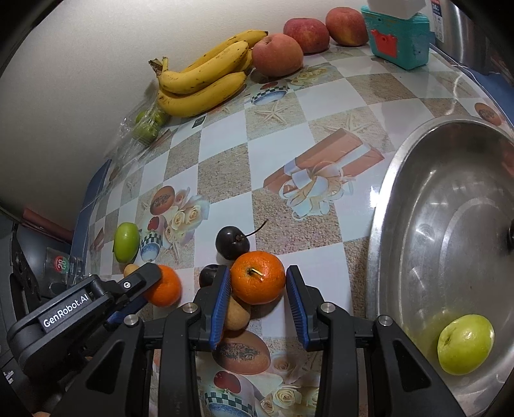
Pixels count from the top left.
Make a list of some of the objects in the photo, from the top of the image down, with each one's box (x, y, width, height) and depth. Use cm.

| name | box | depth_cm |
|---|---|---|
| yellow banana bunch | [158, 41, 91, 53] | 22.5 |
| yellow banana bunch | [157, 72, 89, 45] | 25.1 |
| clear plastic bag | [108, 95, 62, 71] | 28.8 |
| dark cherry | [215, 220, 52, 40] | 14.4 |
| dark cherry | [199, 264, 21, 24] | 13.2 |

